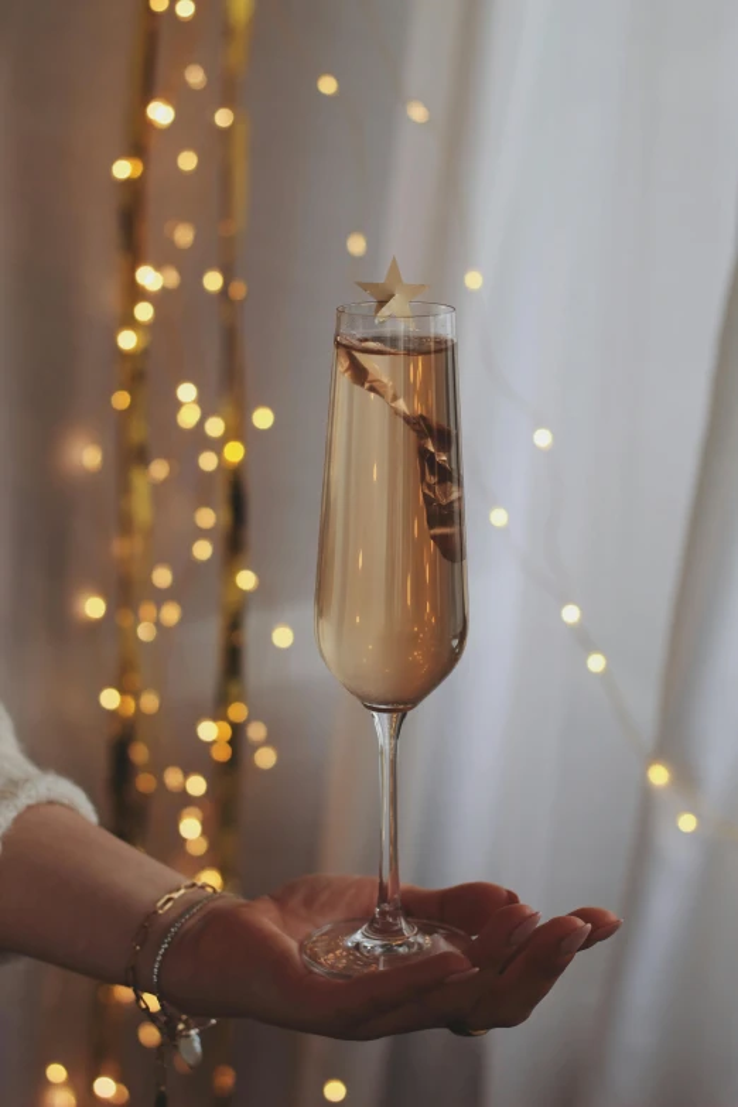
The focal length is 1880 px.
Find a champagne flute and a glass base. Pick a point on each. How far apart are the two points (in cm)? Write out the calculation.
Champagne flute: at (388, 574), depth ≈ 64.7 cm
Glass base: at (373, 952), depth ≈ 68.0 cm
Offset in the image plane ≈ 13.7 cm
Depth offset = 68.0 − 64.7 = 3.3 cm
Distance = √(offset in the image plane² + depth offset²) = √(13.7² + 3.3²) = 14.1 cm
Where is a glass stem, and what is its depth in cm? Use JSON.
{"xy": [389, 847], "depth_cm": 68.1}
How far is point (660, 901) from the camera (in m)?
0.88
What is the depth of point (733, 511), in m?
0.84
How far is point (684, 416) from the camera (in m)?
0.90
